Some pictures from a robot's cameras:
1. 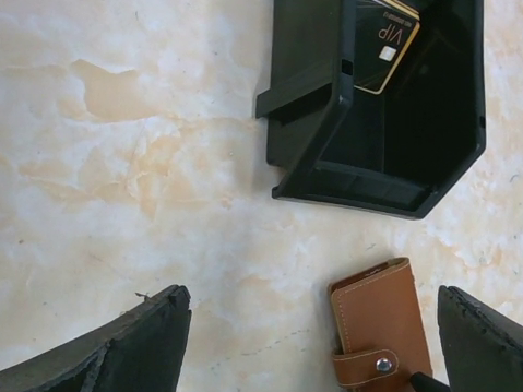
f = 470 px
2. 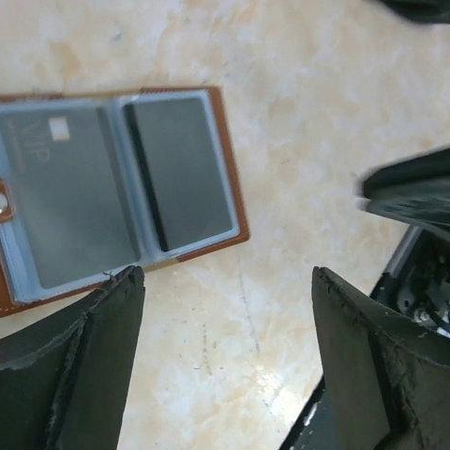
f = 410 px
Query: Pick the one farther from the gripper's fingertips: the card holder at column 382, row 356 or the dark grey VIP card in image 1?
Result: The dark grey VIP card
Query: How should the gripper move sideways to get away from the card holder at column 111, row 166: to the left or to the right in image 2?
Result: Right
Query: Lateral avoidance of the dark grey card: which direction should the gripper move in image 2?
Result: Right
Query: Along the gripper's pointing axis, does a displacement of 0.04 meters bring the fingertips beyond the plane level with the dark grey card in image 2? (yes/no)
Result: No
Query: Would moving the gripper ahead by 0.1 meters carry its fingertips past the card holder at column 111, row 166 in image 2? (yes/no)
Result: Yes
